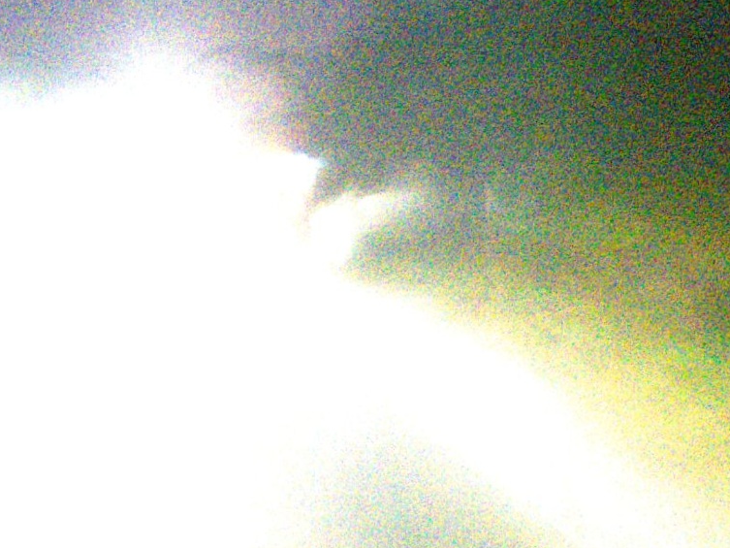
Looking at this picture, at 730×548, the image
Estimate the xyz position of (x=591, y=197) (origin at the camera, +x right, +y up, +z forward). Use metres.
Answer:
(3.29, 1.07, 23.12)

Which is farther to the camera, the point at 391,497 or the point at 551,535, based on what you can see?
the point at 391,497

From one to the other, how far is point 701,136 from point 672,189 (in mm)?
1418

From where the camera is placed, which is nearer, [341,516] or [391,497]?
[341,516]

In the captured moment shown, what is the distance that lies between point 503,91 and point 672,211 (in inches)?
384

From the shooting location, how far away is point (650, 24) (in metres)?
18.8

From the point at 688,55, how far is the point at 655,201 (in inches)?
109

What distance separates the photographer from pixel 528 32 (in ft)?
74.3

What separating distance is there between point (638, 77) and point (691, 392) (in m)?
11.6

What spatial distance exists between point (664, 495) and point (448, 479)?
122 cm

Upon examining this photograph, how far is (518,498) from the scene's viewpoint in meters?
7.74

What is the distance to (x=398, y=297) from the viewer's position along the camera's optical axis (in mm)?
18391

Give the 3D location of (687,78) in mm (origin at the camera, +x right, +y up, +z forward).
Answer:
(3538, 2055, 17431)

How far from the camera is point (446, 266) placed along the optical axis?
21.6 metres

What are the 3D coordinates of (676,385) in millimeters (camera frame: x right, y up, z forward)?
(1779, -604, 9207)

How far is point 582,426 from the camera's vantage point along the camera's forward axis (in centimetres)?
893

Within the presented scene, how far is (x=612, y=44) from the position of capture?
19.9 metres

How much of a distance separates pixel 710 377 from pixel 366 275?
1242cm

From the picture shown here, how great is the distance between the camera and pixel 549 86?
2316cm

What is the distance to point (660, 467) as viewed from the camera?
781 centimetres
